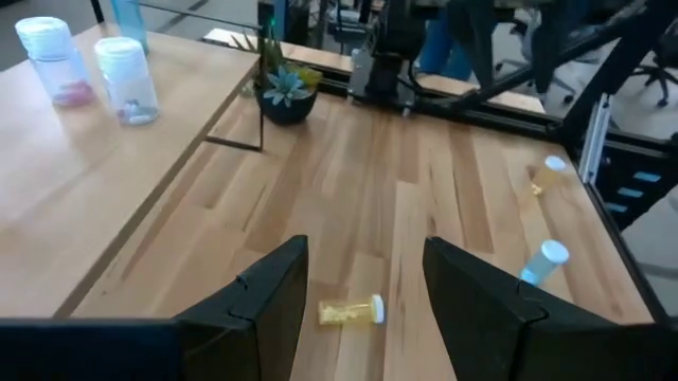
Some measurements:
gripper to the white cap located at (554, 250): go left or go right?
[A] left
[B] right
B
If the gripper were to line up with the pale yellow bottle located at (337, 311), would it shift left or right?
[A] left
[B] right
A
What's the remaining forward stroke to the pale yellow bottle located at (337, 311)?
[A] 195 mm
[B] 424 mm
A
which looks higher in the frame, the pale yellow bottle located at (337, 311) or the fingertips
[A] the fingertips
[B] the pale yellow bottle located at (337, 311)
A
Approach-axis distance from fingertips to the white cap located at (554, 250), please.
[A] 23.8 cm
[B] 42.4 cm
A
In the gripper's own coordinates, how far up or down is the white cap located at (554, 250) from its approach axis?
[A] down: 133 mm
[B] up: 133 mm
A
